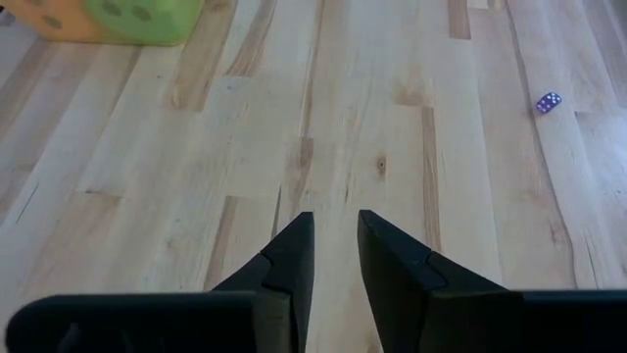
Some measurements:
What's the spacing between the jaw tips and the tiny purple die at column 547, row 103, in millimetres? The distance from the fingertips to the tiny purple die at column 547, row 103 is 288 mm.
